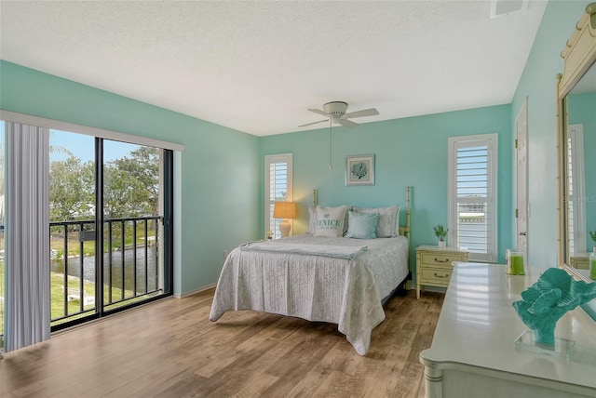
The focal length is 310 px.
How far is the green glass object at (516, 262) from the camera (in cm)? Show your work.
Endpoints: (515, 250), (515, 275)
Physical span ≈ 14.1 cm
Apparent span = 275 - 250 = 25 px
Depth = focal length · physical span / apparent span = 310 · 14.1 / 25 = 174.8 cm
